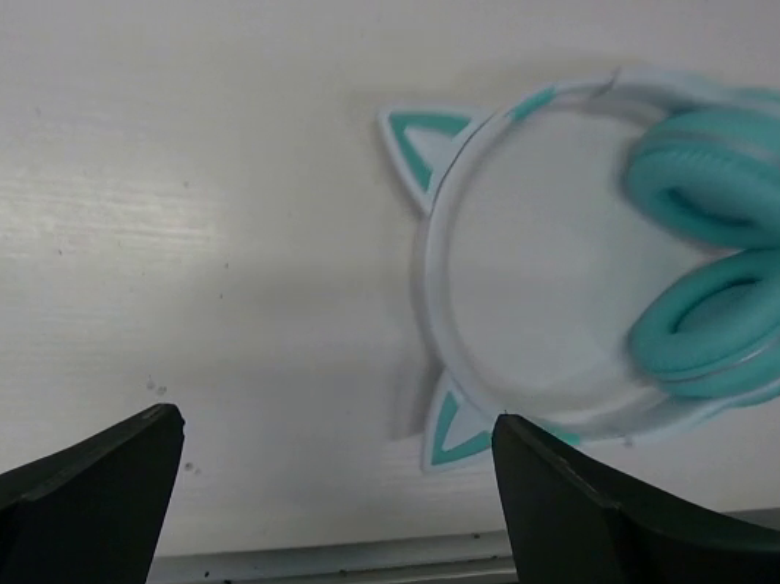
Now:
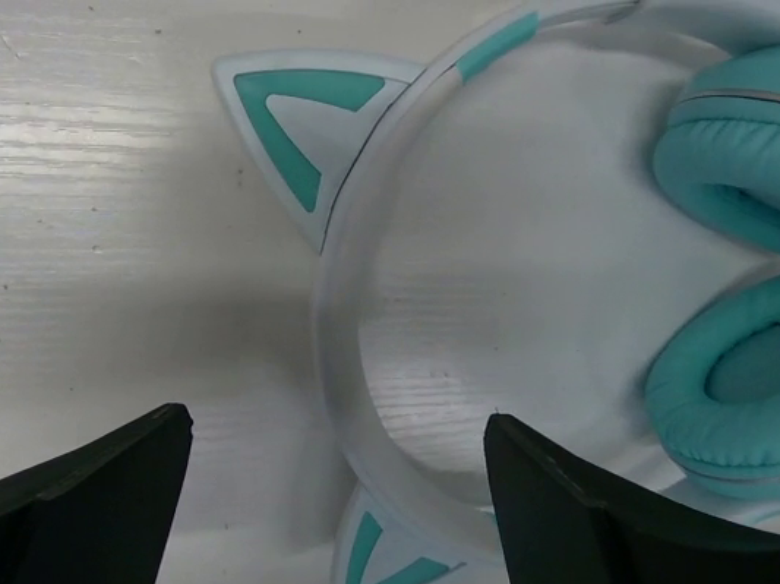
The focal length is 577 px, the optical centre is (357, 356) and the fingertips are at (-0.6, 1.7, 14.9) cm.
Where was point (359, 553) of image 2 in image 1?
[442, 424]
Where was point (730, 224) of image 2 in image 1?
[678, 225]
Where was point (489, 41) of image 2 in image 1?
[528, 100]
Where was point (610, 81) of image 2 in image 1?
[596, 134]
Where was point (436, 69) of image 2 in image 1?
[500, 115]
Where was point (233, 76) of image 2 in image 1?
[388, 115]
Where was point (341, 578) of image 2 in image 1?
[429, 445]
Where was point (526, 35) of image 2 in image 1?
[546, 100]
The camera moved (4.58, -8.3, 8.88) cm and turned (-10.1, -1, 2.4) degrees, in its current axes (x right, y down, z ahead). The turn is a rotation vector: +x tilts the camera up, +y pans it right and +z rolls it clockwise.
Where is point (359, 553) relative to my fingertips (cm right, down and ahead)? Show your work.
Match in image 1: (442, 424)
Lens distortion: small
With the camera's turn undone = (442, 424) rotated by (10.1, 1, -2.4) degrees = (453, 318)
Shift in y = 318 - 553 = -235 px
Pixels from centre = 318 - 356 = -38 px
Depth = (focal length * move down - pixels from centre * move ahead) / shift = (577 * (-8.3) - (-38) * 8.88) / (-235) = (-4789.1 - (-337.44)) / (-235) = -4451.66 / (-235) = 18.9 cm
Right of the camera = (x - centre x) * depth / focal length = (359 - 357) * 18.9 / 577 = 0.1 cm
Down from the camera = (y - centre y) * depth / focal length = (553 - 356) * 18.9 / 577 = 6.5 cm
Offset = (right, down, depth) - fingertips = (0.1, 6.5, 18.9) - (-0.6, 1.7, 14.9) = (0.7, 4.8, 4.0) cm
Would the fingertips close on that exact spot? no
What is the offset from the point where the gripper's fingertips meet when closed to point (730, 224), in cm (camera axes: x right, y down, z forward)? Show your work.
Match in image 1: (678, 225)
Lens distortion: small
With the camera's turn undone = (678, 225) rotated by (10.1, 1, -2.4) degrees = (703, 95)
Shift in y = 95 - 224 = -129 px
Pixels from centre = 95 - 356 = -261 px
Depth = (focal length * move down - pixels from centre * move ahead) / shift = (577 * (-8.3) - (-261) * 8.88) / (-129) = (-4789.1 - (-2317.68)) / (-129) = -2471.42 / (-129) = 19.2 cm
Right of the camera ≈ 12.7 cm
Down from the camera ≈ -4.4 cm
Offset = (right, down, depth) - fingertips = (12.7, -4.4, 19.2) - (-0.6, 1.7, 14.9) = (13.3, -6.1, 4.3) cm
Would the fingertips close on that exact spot? no
